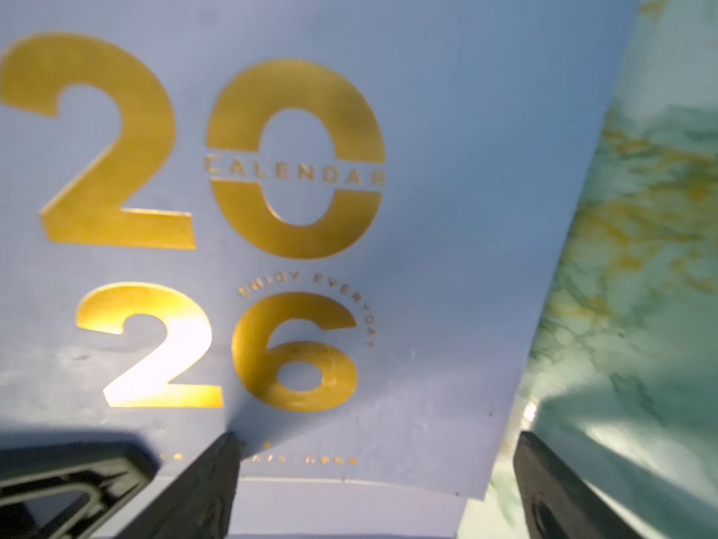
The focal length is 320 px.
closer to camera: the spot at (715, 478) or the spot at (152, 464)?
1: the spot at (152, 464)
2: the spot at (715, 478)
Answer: 2
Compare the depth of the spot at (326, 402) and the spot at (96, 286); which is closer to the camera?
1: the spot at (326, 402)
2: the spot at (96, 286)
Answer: 2
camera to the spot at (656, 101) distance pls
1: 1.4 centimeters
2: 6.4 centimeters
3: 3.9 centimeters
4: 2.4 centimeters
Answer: 2
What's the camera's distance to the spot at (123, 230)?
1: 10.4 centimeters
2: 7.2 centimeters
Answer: 2
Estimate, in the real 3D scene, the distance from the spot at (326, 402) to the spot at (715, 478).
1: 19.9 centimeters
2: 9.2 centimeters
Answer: 2
